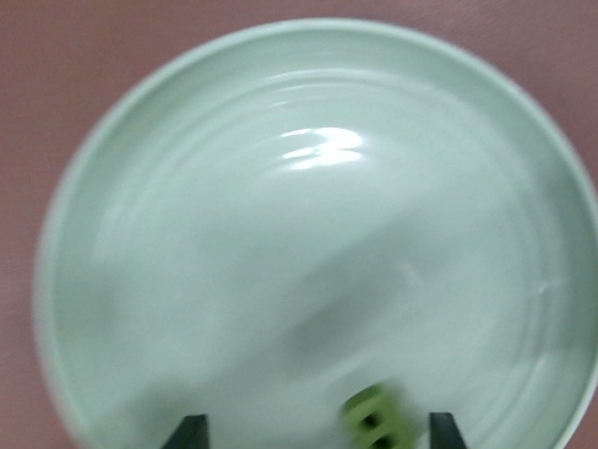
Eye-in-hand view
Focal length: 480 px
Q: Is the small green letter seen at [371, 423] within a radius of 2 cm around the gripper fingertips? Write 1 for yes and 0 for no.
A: 0
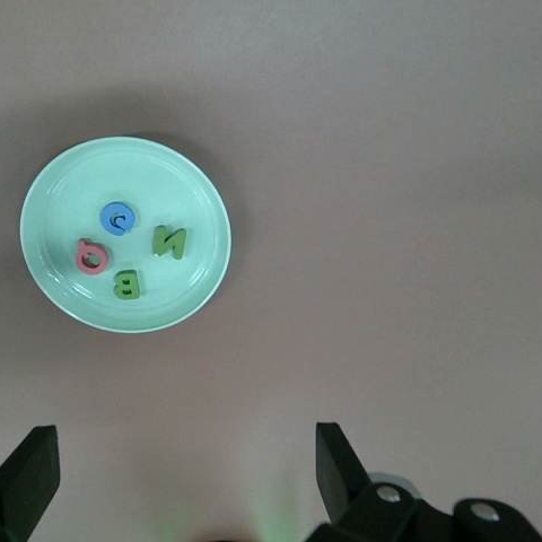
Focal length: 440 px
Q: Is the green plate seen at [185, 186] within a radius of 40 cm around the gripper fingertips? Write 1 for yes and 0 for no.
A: 1
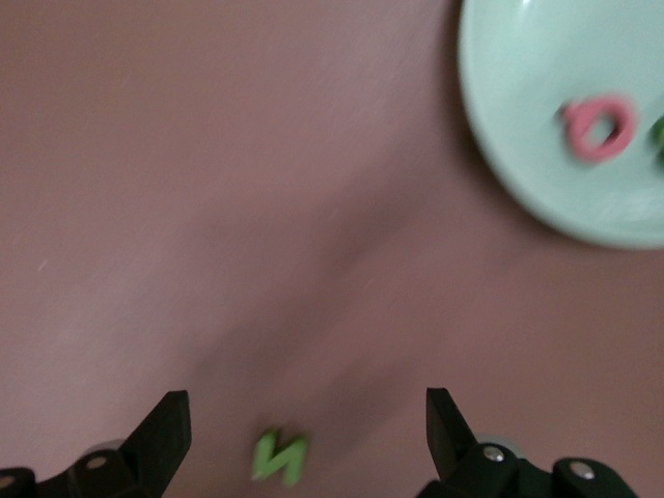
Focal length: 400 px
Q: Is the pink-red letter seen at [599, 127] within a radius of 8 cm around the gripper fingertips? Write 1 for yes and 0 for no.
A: 0
